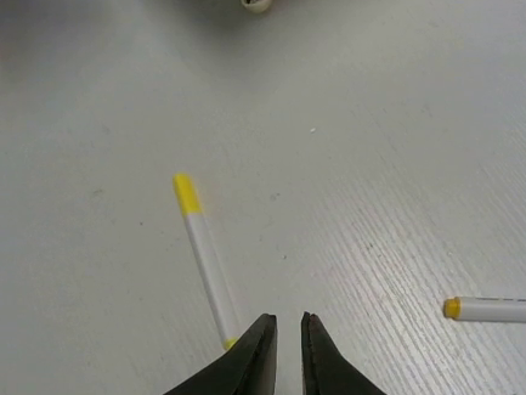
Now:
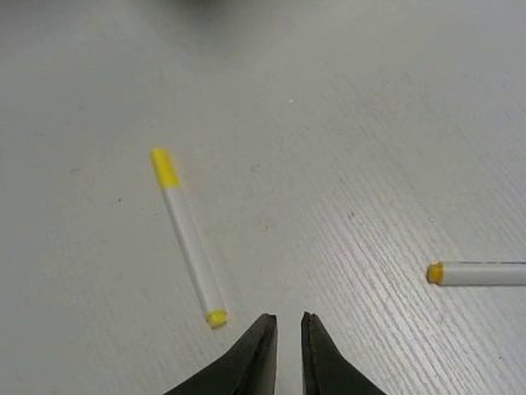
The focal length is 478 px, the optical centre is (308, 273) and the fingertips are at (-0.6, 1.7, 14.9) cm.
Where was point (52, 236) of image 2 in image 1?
[74, 257]
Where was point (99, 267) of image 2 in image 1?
[119, 290]
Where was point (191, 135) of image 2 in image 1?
[213, 161]
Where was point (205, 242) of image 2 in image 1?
[225, 269]
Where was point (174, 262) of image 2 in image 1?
[194, 288]
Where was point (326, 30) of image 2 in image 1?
[348, 60]
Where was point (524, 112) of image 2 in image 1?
out of view
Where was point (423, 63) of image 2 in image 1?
[444, 97]
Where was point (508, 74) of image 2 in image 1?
out of view
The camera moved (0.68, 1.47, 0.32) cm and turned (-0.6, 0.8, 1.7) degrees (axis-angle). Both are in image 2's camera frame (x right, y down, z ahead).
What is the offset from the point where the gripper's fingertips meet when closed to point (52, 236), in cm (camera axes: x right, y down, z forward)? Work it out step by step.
In image 1: (74, 257)
Lens distortion: small
With the camera's turn undone = (74, 257) rotated by (0.6, -0.8, -1.7) degrees = (65, 259)
Shift in y = 259 - 236 = 23 px
Pixels from centre = 259 - 273 = -14 px
Depth = (focal length × move down - pixels from centre × move ahead) / shift = (478 × 1.47 - (-14) × 0.32) / 23 = (702.66 - (-4.48)) / 23 = 707.14 / 23 = 30.7 cm
Right of the camera ≈ -16.6 cm
Down from the camera ≈ -2.4 cm
From the fingertips = (right, down, depth) - fingertips = (-16.6, -2.4, 30.7) - (-0.6, 1.7, 14.9) = (-16.0, -4.1, 15.8) cm
Would the fingertips close on that exact spot? no
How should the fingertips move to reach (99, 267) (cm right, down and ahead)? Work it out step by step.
In image 1: (119, 290)
Lens distortion: small
With the camera's turn undone = (119, 290) rotated by (0.6, -0.8, -1.7) degrees = (112, 291)
Shift in y = 291 - 267 = 24 px
Pixels from centre = 291 - 273 = 18 px
Depth = (focal length × move down - pixels from centre × move ahead) / shift = (478 × 1.47 - 18 × 0.32) / 24 = (702.66 - 5.76) / 24 = 696.9 / 24 = 29.0 cm
Right of the camera = (x - centre x) × depth / focal length = (99 - 308) × 29.0 / 478 = -12.7 cm
Down from the camera = (y - centre y) × depth / focal length = (267 - 273) × 29.0 / 478 = -0.4 cm
From the fingertips = (right, down, depth) - fingertips = (-12.7, -0.4, 29.0) - (-0.6, 1.7, 14.9) = (-12.1, -2.1, 14.1) cm
Would the fingertips close on that exact spot? no
